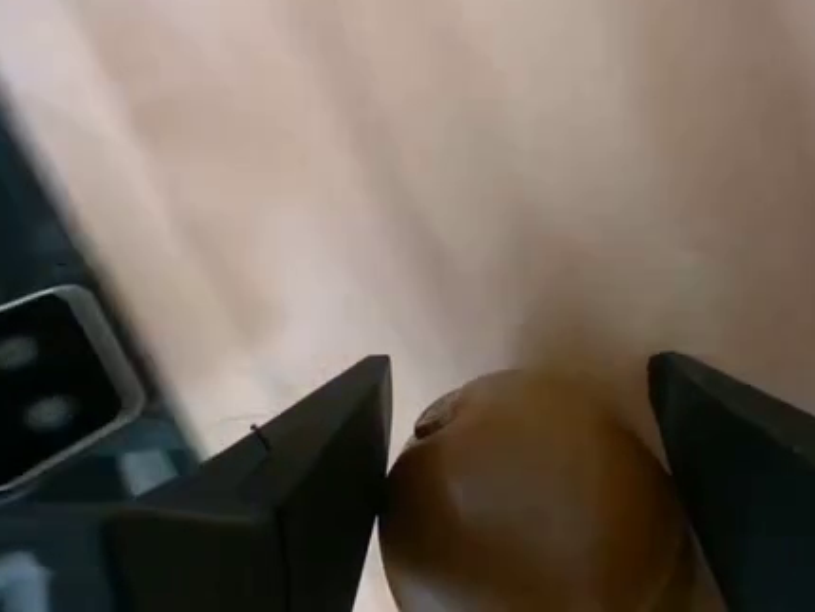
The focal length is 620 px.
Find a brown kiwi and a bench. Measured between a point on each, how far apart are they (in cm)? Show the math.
Brown kiwi: at (531, 497), depth ≈ 8.0 cm
Bench: at (616, 139), depth ≈ 9.3 cm
Gap in the image plane ≈ 5.2 cm
Depth gap = 9.3 - 8.0 = 1.3 cm
Distance = sqrt(gap in the image plane^2 + depth gap^2) = sqrt(5.2^2 + 1.3^2) = 5.4 cm
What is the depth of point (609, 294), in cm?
10.3
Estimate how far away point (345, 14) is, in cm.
10.3
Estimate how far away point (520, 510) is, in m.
0.080
